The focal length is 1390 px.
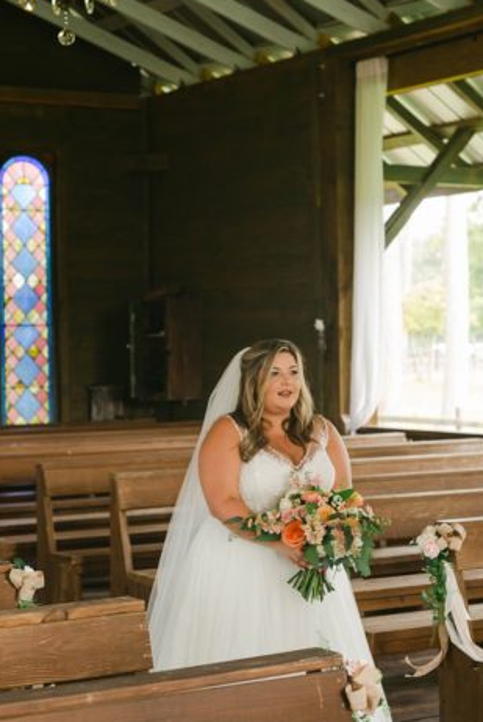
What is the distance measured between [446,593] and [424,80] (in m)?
6.71

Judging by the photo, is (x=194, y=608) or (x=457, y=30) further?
(x=457, y=30)

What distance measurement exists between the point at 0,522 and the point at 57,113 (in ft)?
21.8

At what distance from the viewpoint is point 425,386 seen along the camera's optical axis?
15.8 meters

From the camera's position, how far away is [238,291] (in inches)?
482

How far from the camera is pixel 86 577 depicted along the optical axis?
7.03 metres

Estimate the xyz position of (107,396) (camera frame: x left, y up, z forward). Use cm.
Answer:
(128, -33, 1326)

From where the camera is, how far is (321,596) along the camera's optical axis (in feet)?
13.9

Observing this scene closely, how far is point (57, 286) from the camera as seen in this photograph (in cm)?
1333

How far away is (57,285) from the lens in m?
13.3

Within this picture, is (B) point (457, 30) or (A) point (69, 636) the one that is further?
(B) point (457, 30)

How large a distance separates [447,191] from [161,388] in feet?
12.4

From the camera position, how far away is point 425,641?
4883 mm

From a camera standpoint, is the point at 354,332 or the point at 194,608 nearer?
the point at 194,608

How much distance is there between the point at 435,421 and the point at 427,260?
11.4 ft

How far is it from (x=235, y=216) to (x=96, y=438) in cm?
395

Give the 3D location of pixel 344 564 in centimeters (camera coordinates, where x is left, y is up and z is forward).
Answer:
(-32, -63, 436)

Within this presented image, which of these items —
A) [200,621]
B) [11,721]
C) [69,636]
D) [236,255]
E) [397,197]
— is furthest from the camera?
[397,197]

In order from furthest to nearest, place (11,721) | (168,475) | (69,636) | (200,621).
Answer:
(168,475), (200,621), (69,636), (11,721)

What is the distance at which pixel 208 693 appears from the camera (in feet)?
8.06

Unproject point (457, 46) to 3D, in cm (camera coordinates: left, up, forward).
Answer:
(-158, 230, 1006)

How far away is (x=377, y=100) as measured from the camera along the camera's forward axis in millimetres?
10837

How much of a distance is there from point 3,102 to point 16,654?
1079 centimetres
